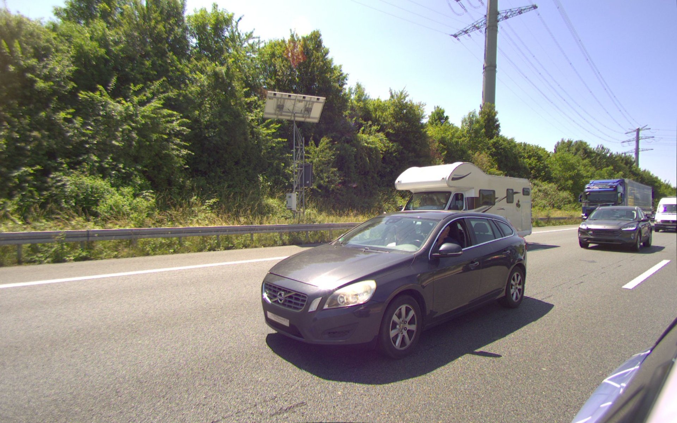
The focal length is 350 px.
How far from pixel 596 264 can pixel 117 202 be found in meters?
14.8

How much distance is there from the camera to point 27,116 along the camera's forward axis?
12932 mm

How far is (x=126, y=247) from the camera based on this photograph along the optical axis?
10.8 meters

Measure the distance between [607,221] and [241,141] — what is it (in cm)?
1709

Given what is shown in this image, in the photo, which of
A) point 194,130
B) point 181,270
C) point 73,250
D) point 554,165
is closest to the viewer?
point 181,270

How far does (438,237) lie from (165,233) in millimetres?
9719

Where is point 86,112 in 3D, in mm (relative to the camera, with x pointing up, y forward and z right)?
(3840, 14725, -10418)

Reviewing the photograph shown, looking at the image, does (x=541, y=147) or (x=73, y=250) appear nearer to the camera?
(x=73, y=250)

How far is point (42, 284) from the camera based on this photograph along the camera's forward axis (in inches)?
259

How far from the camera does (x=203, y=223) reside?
47.5 feet

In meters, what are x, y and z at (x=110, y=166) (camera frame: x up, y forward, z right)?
(1.54, 13.85, -8.84)

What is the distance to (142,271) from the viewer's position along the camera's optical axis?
7.83 metres

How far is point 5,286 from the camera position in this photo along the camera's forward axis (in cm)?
638

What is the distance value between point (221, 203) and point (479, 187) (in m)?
11.4

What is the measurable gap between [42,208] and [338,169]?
15.3 meters

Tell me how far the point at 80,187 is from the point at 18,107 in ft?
14.8

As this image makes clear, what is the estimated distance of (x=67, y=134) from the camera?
44.7 ft

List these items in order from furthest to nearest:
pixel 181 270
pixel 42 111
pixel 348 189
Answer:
pixel 348 189, pixel 42 111, pixel 181 270

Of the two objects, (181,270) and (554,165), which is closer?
(181,270)

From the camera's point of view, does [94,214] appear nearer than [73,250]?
No

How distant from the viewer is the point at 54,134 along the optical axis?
13.2 m

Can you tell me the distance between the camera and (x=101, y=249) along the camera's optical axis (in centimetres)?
1011

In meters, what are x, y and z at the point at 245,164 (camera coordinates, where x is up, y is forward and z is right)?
(2.30, 19.63, -4.97)
